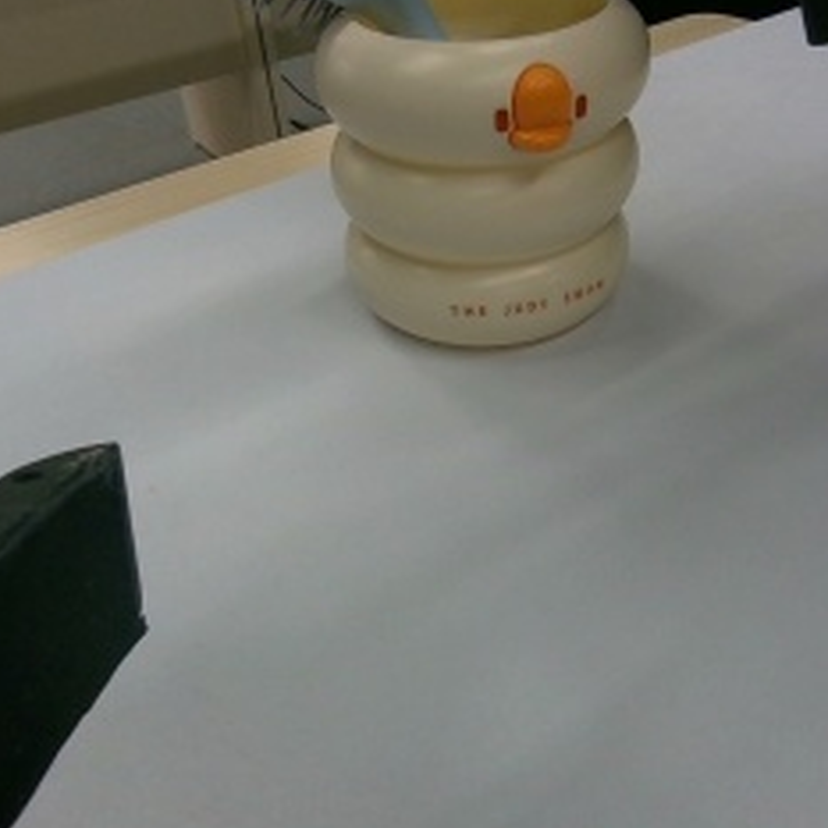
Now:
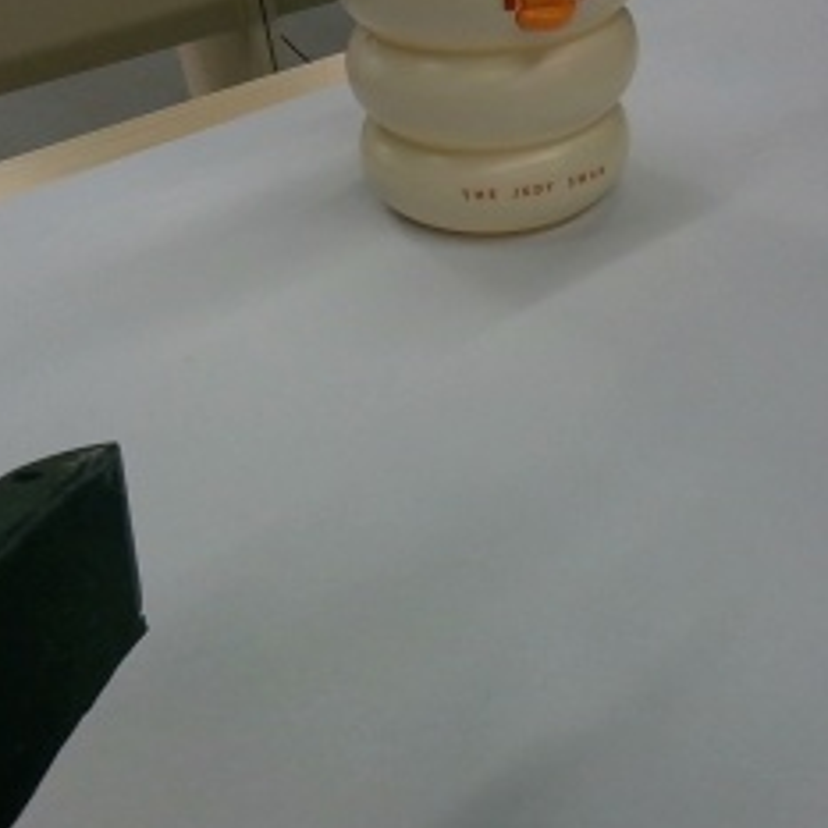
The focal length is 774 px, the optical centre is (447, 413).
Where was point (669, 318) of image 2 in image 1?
[670, 448]
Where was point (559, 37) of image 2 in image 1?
[555, 155]
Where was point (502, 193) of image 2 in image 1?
[493, 310]
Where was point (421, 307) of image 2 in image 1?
[405, 429]
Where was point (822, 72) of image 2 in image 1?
[827, 163]
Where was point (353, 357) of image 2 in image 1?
[331, 488]
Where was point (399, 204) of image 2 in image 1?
[386, 312]
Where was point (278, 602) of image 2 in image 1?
[235, 800]
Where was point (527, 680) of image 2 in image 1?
out of view
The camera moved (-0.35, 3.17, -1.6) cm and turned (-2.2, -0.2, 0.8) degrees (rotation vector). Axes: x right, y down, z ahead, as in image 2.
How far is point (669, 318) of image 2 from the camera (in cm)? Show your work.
In image 1: (670, 448)
Lens distortion: small
With the camera's turn undone = (670, 448) rotated by (2.2, 0.2, -0.8) degrees = (673, 415)
Shift in y = 415 - 318 = 97 px
Pixels from centre = 415 - 413 = 2 px
Depth = (focal length · move down - pixels from centre · move ahead) / shift = (774 · 3.17 - 2 · (-1.6)) / 97 = (2453.58 - (-3.2)) / 97 = 2456.78 / 97 = 25.3 cm
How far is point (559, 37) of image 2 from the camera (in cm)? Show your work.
In image 1: (555, 155)
Lens distortion: small
With the camera's turn undone = (555, 155) rotated by (2.2, 0.2, -0.8) degrees = (555, 120)
Shift in y = 120 - 37 = 83 px
Pixels from centre = 120 - 413 = -293 px
Depth = (focal length · move down - pixels from centre · move ahead) / shift = (774 · 3.17 - (-293) · (-1.6)) / 83 = (2453.58 - 468.8) / 83 = 1984.78 / 83 = 23.9 cm
